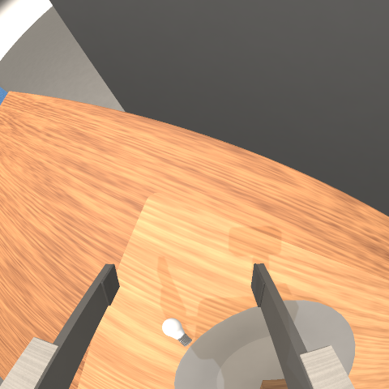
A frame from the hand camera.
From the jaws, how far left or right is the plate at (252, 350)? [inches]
2.8 right
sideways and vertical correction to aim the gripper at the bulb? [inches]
0.4 left / 3.7 down
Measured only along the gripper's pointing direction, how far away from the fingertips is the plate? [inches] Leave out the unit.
0.8
